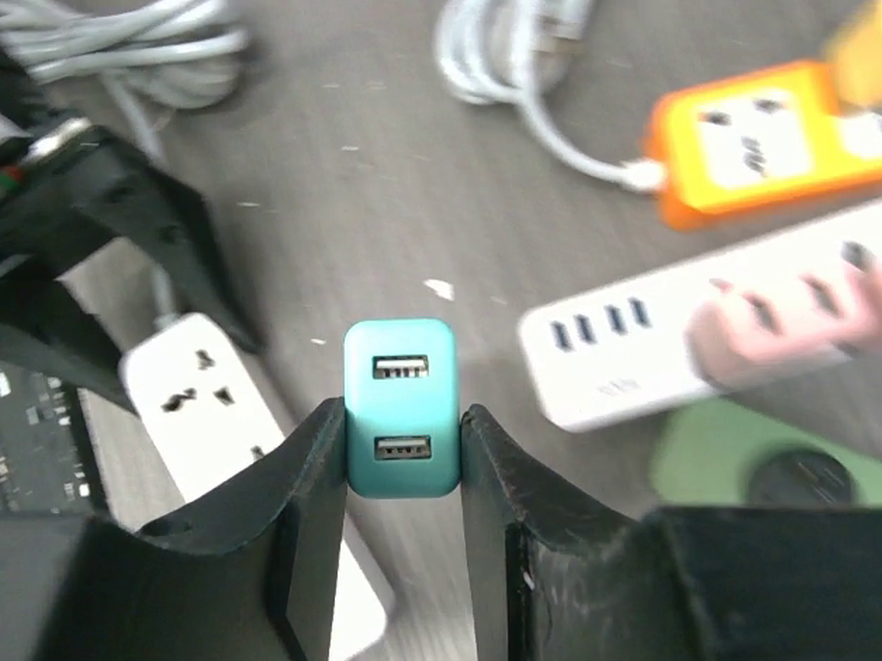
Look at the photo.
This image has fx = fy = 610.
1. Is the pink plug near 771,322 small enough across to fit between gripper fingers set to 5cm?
yes
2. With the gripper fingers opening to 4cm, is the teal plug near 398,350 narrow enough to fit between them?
yes
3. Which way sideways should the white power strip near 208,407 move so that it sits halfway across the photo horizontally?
right
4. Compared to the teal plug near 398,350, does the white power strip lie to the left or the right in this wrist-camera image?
left
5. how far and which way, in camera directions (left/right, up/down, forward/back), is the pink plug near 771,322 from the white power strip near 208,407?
right 19.9cm / up 3.4cm / back 7.6cm
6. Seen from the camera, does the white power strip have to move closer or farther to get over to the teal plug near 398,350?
closer
